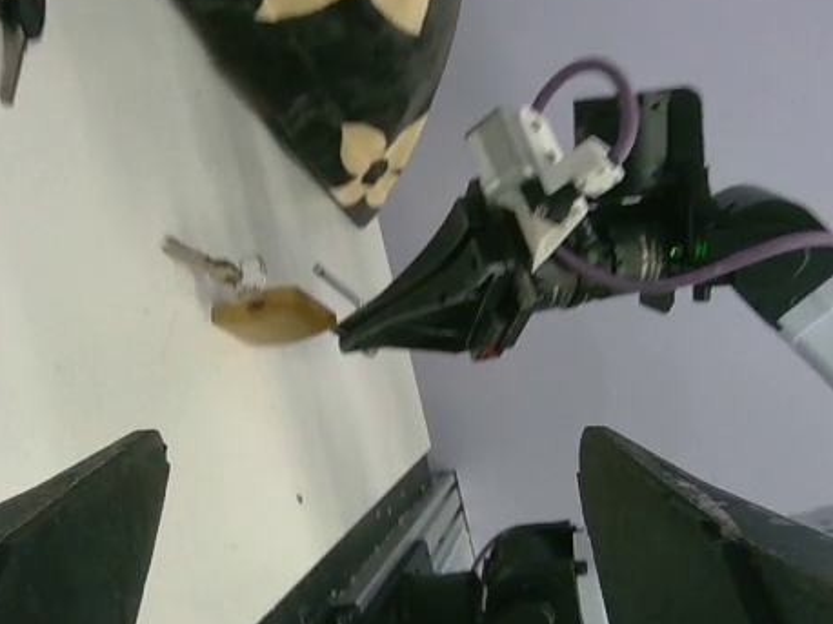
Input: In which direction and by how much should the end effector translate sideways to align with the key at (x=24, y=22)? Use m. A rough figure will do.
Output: 0.14 m to the left
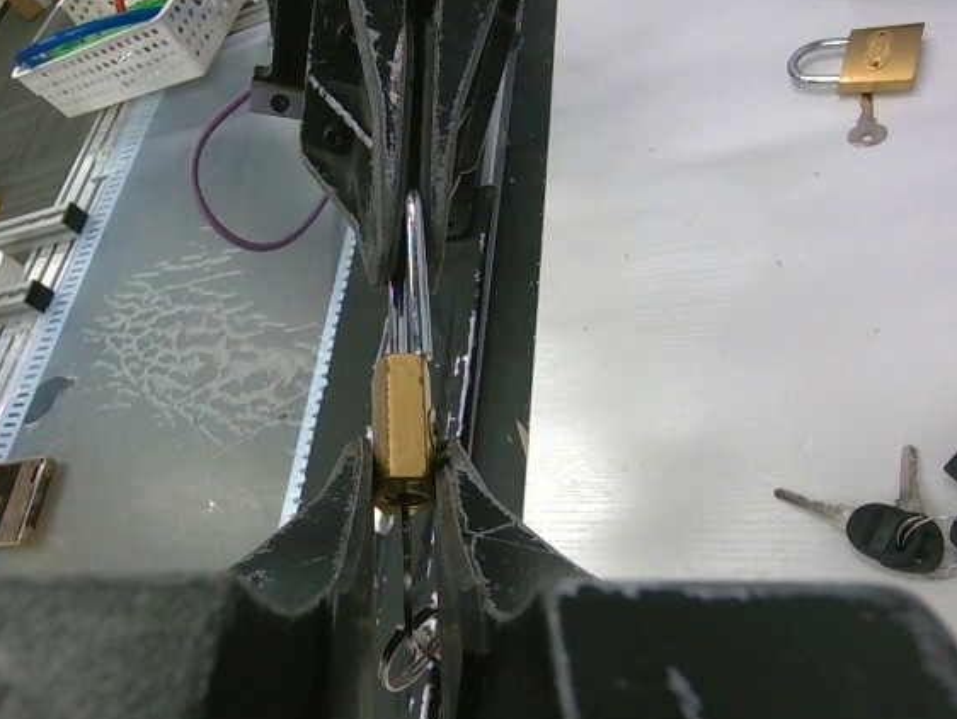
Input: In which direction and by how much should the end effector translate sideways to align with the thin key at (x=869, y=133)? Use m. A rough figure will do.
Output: 0.28 m to the right
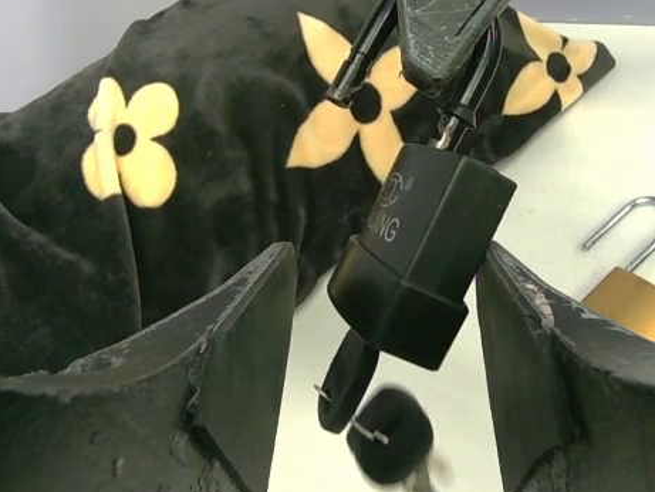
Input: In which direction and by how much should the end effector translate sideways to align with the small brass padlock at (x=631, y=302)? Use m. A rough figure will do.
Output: 0.17 m to the right
